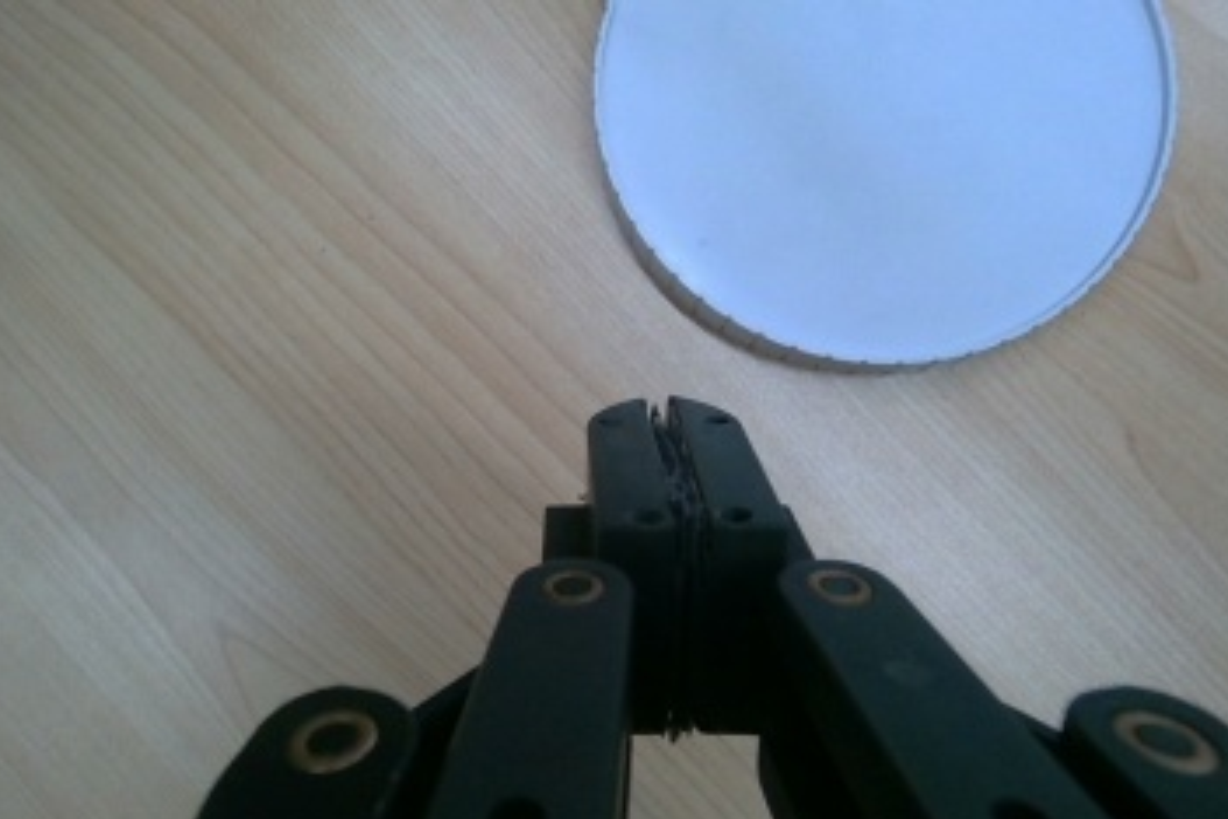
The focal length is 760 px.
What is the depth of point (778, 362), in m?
0.231
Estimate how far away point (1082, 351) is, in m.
0.226
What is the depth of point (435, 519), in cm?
23.2
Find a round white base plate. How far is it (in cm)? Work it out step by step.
Pixel: (883, 166)
Opposite edges: (610, 185), (1159, 185)
Size in pixels = 1159 − 610 = 549 px
Physical size ≈ 15.8 cm
Distance from the camera = focal length × physical size / size in pixels = 760 × 15.8 / 549 = 21.9 cm
